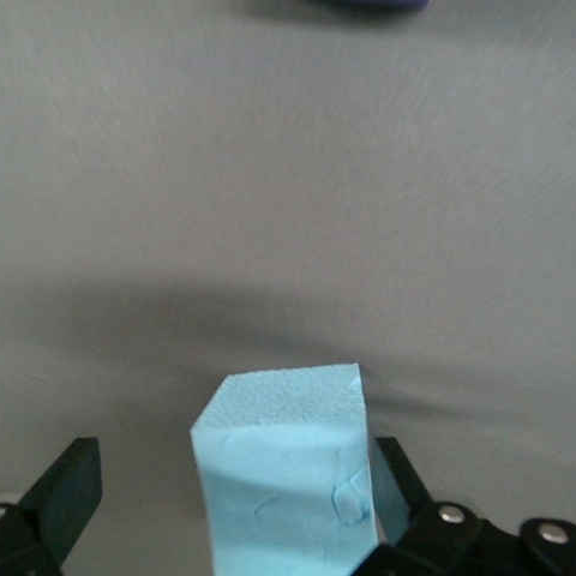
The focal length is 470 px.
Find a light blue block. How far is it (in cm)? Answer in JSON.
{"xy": [280, 437], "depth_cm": 14.1}
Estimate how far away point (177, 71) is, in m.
0.196
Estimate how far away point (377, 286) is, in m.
0.196
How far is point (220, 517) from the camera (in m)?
0.145
